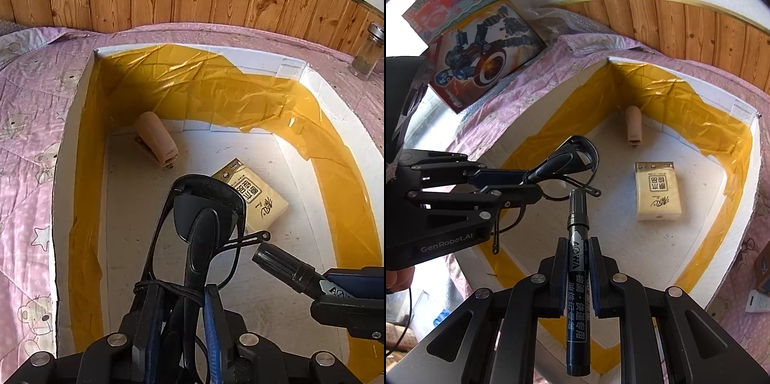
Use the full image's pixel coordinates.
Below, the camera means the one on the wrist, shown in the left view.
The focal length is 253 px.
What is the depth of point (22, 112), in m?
0.306
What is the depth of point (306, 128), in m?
0.247
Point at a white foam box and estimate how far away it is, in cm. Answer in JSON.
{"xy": [67, 177], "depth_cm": 13.8}
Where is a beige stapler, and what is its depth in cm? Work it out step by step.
Pixel: (157, 141)
Edges: (145, 146), (169, 132)
Apparent size = √((169 - 145)² + (146 - 132)²) = 28 px
Physical size ≈ 2.9 cm
Distance from the camera = focal length · physical size / apparent size = 253 · 2.9 / 28 = 26.2 cm
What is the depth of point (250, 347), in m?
0.075
